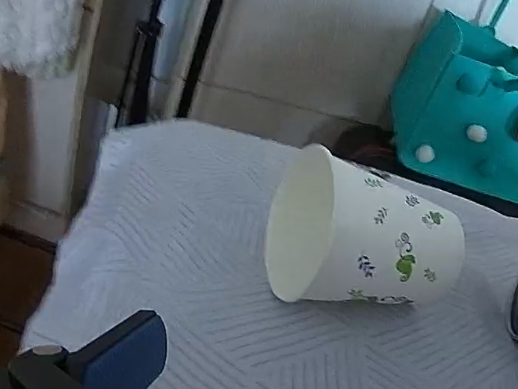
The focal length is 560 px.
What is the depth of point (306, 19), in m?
0.82
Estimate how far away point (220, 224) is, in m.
0.28
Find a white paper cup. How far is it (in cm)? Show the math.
Position in the image: (346, 235)
Opposite edges: (363, 300), (366, 170)
Apparent span = √((366 - 363)² + (300 - 170)²) = 130 px
True span ≈ 5.7 cm
Distance = focal length × true span / apparent span = 560 × 5.7 / 130 = 24.6 cm
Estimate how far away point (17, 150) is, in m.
0.95
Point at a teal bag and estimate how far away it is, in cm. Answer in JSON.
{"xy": [463, 96], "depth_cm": 72.4}
